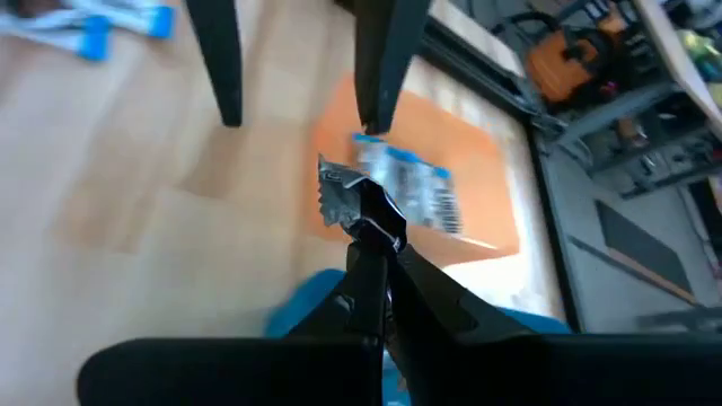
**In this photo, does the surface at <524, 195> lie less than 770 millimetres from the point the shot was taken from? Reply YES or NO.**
YES

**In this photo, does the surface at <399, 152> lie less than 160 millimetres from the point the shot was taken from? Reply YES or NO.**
NO

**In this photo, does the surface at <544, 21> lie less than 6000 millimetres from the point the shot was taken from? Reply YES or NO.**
YES

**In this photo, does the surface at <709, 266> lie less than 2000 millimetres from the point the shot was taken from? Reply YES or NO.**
NO

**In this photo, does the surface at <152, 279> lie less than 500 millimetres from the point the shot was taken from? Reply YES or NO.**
YES

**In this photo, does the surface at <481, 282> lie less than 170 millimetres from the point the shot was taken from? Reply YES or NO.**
NO

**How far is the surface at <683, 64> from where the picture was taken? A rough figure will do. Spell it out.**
two thousand four hundred twenty-four millimetres

